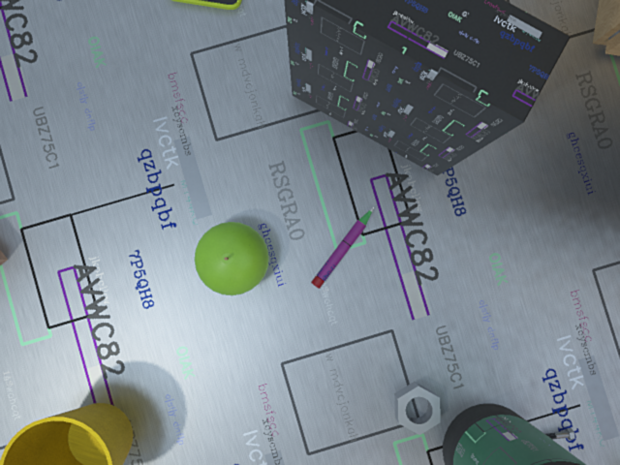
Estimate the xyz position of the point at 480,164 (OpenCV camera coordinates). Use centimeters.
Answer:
(16.6, -6.6, 55.6)

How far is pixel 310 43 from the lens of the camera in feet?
1.298

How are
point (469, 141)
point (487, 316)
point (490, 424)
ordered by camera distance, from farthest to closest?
1. point (487, 316)
2. point (490, 424)
3. point (469, 141)

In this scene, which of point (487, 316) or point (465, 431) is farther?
point (487, 316)

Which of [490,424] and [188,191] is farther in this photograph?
[188,191]

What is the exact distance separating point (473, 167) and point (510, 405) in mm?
231

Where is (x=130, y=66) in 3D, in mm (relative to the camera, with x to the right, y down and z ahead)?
(-175, -162, 557)

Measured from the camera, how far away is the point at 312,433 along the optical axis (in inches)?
21.39

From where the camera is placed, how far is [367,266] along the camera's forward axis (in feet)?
1.806

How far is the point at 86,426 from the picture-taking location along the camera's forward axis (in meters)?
0.447

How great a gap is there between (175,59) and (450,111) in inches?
11.81

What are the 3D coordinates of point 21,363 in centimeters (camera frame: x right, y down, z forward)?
(-27.4, 12.5, 54.4)

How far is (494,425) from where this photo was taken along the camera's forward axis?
0.481 meters

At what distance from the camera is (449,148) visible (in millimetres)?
455

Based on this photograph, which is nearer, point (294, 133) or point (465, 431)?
point (465, 431)

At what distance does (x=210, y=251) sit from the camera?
1.612 feet

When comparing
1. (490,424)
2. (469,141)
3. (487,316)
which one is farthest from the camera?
(487,316)

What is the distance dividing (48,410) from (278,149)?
1.082 ft

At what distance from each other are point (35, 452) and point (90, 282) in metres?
0.154

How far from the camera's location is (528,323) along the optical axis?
1.802 ft

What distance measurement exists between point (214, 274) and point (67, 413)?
0.163 meters

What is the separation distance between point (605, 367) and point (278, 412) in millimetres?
316

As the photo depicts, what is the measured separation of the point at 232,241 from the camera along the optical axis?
49.1cm
